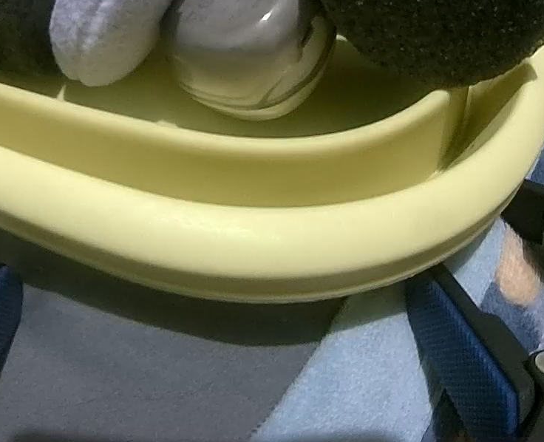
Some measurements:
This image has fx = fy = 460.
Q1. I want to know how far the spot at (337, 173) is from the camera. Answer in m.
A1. 0.10

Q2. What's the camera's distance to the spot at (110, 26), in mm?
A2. 101

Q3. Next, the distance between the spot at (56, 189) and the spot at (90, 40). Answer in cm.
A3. 5

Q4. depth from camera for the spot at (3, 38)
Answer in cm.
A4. 10

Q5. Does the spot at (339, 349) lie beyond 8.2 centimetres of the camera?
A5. yes

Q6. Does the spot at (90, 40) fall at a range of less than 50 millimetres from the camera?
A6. no

